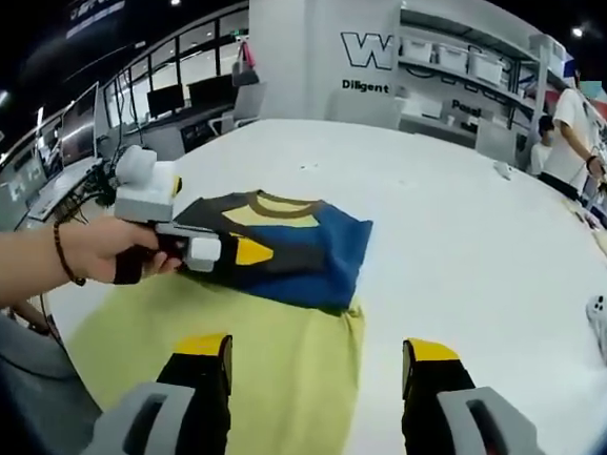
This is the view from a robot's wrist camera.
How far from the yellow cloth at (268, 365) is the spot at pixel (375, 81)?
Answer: 275 cm
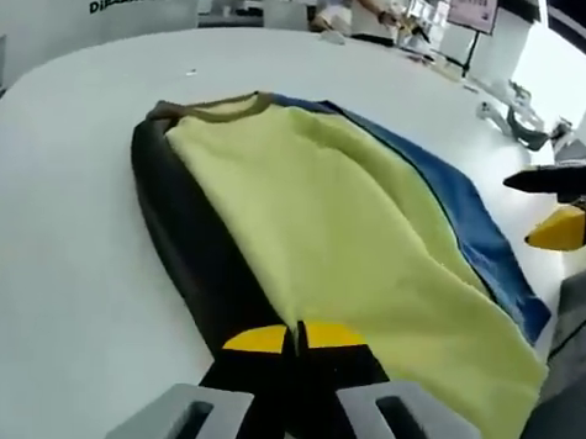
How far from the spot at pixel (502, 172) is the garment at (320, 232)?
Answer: 40 cm
